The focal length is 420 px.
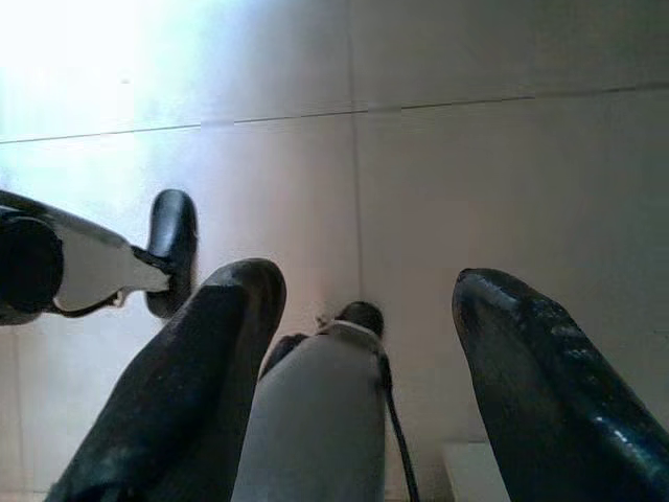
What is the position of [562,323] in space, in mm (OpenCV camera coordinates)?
(37, 13, 68)

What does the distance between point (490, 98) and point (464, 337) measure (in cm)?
56.2

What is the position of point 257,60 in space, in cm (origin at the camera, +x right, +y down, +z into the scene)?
(-11.2, -27.0, 61.5)

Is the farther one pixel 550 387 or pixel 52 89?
pixel 52 89

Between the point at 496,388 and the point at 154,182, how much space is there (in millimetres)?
647

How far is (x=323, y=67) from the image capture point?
1.983 feet

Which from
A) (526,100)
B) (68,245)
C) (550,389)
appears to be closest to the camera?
(550,389)

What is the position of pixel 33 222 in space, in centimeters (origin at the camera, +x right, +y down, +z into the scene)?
(-22.8, -1.8, 32.0)

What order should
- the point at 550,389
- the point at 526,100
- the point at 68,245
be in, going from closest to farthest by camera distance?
the point at 550,389 < the point at 68,245 < the point at 526,100

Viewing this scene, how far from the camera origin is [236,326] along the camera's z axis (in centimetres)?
6.6

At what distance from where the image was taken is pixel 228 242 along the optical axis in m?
0.630

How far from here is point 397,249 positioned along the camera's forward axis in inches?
23.74

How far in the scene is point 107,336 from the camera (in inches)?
25.80

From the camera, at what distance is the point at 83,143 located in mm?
646

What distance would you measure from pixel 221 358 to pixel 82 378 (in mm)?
743

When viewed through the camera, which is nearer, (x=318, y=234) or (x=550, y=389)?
(x=550, y=389)

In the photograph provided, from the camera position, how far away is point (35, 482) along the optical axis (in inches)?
27.14

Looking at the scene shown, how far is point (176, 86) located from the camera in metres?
0.630

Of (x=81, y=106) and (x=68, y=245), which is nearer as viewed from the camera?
(x=68, y=245)

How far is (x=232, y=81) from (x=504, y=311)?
62.7cm

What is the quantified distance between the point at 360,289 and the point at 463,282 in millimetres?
520

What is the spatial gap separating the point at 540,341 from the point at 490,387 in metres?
0.021

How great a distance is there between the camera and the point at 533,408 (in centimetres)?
6.6
